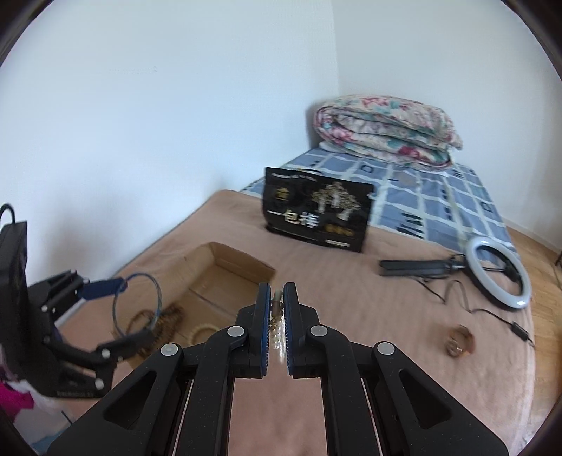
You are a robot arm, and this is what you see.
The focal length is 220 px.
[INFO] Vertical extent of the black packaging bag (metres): 0.140
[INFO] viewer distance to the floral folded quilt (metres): 0.779
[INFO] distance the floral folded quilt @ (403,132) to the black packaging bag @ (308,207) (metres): 0.734
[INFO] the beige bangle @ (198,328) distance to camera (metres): 0.313
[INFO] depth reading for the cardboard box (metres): 0.390
